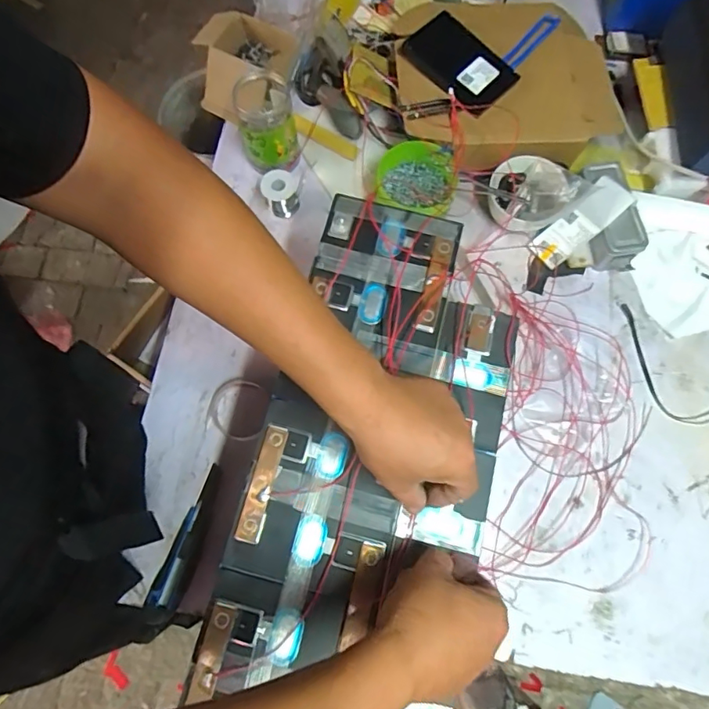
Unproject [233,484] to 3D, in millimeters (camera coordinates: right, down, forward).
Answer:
(-159, 172, 662)

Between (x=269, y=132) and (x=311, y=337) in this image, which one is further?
(x=269, y=132)

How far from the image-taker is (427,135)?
76.2 cm

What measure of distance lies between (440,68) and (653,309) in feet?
1.589

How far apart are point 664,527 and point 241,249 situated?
0.647 meters

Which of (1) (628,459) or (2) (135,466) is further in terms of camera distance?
(1) (628,459)

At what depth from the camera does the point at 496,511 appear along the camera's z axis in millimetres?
663

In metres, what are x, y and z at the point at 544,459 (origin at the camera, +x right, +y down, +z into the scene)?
(0.257, 0.143, 0.681)

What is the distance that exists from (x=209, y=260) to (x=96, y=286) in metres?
1.420

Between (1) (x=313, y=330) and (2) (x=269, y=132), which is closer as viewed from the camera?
(1) (x=313, y=330)

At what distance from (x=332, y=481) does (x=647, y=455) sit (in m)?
0.470

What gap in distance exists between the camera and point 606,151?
32.90 inches

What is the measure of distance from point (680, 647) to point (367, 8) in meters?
1.078

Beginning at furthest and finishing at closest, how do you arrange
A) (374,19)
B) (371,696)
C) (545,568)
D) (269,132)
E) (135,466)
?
(374,19), (269,132), (545,568), (135,466), (371,696)

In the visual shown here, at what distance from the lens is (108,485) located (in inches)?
18.96

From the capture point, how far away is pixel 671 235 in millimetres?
756

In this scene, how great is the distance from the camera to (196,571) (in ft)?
2.060

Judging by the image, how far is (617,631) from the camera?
618 millimetres

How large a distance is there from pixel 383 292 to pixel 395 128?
444 millimetres

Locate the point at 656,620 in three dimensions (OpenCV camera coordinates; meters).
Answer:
(0.371, 0.328, 0.619)

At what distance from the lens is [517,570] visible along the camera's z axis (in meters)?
0.637

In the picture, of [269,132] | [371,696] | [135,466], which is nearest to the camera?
[371,696]

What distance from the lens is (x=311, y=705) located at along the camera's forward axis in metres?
0.283
